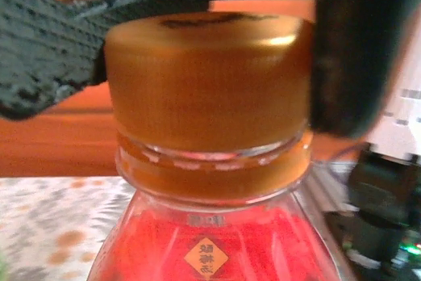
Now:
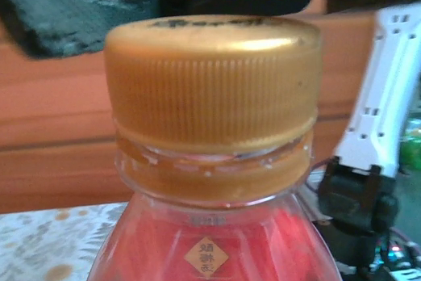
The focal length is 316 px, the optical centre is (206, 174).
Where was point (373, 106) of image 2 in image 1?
[416, 88]
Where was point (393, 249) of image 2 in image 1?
[419, 247]
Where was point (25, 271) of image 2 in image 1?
[37, 234]
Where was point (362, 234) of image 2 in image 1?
[391, 227]
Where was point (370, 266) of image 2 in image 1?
[393, 261]
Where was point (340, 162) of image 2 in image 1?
[374, 150]
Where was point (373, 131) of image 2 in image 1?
[413, 116]
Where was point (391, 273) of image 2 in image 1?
[416, 271]
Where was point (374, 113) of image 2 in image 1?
[416, 96]
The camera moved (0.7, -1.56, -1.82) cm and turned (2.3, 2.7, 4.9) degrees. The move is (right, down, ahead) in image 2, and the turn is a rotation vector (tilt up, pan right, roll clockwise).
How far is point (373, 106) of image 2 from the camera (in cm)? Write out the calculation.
In image 1: (416, 88)
Lens distortion: small
Corrected for the turn = (416, 88) rotated by (-2.3, -2.7, -4.9) degrees = (386, 87)
Disparity in y = 87 − 106 = -19 px
Pixels from centre = 87 − 174 = -87 px
Depth = (focal length × move down − pixels from centre × move ahead) / disparity = (316 × (-1.56) − (-87) × (-1.82)) / (-19) = (-492.96 − 158.34) / (-19) = -651.3 / (-19) = 34.3 cm
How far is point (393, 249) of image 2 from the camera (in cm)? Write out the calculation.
In image 1: (419, 247)
Lens distortion: small
Corrected for the turn = (419, 247) rotated by (-2.3, -2.7, -4.9) degrees = (406, 241)
Disparity in x = 406 − 393 = 13 px
Pixels from centre = 406 − 206 = 200 px
Depth = (focal length × move right − pixels from centre × move ahead) / disparity = (316 × 0.7 − 200 × (-1.82)) / 13 = (221.2 − (-364)) / 13 = 585.2 / 13 = 45.0 cm
